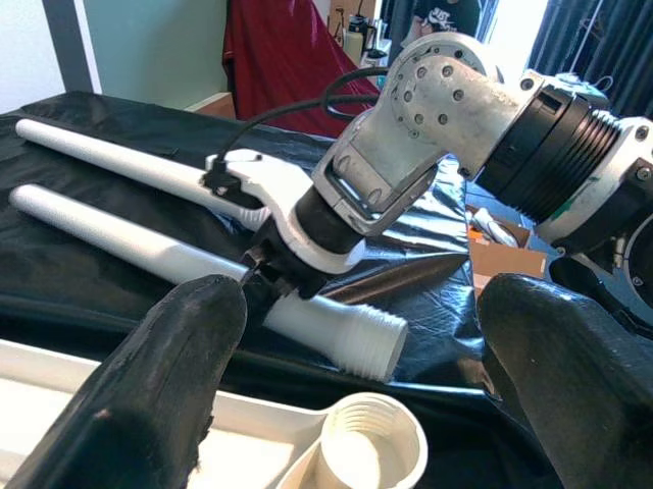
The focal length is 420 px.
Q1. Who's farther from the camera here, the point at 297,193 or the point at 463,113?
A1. the point at 297,193

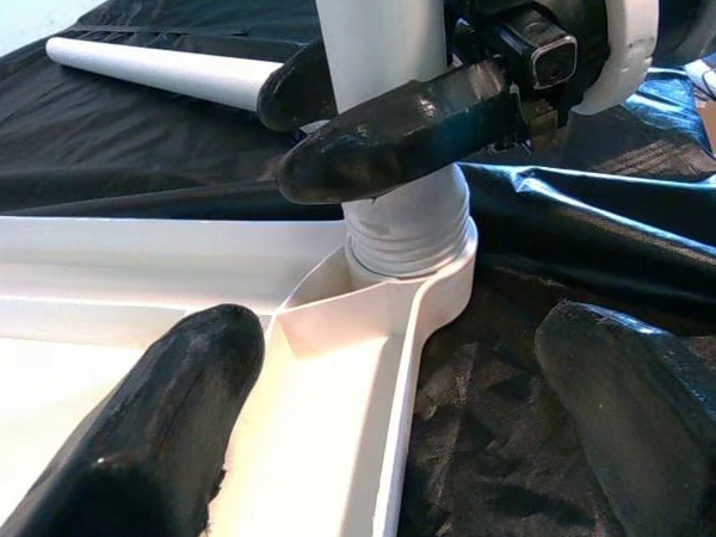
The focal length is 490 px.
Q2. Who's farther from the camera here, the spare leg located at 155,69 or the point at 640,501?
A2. the spare leg located at 155,69

